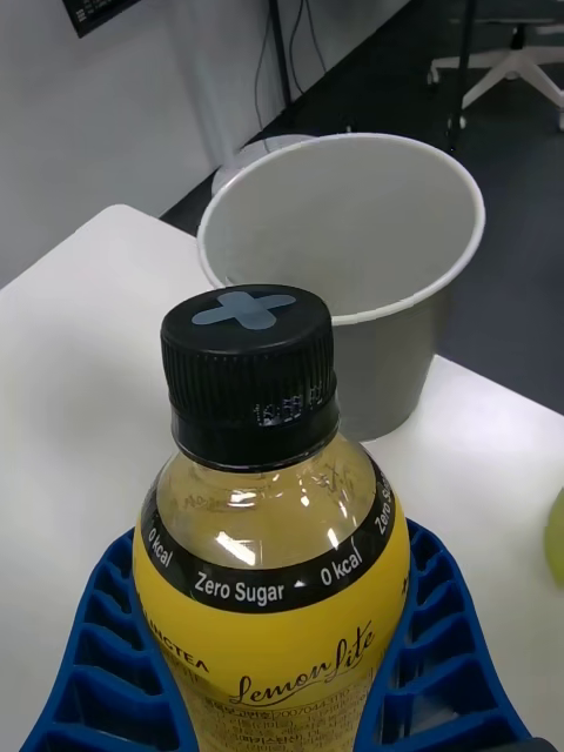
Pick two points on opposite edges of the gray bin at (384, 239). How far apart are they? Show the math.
Actual span ≈ 20.7 cm
Opposite edges: (273, 152), (437, 337)
Span in the image = √((437 − 273)² + (337 − 152)²) = 247 px
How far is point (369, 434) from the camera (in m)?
0.465
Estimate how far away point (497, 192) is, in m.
1.667
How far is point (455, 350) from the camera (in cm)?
132.9
